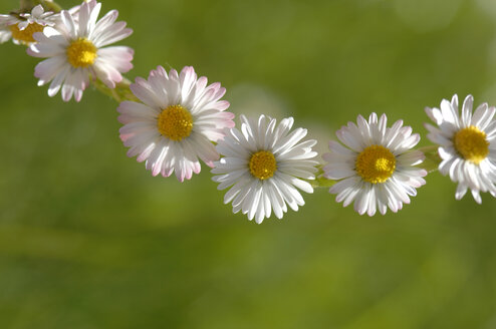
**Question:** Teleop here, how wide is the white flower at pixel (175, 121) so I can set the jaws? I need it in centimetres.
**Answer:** 2.1

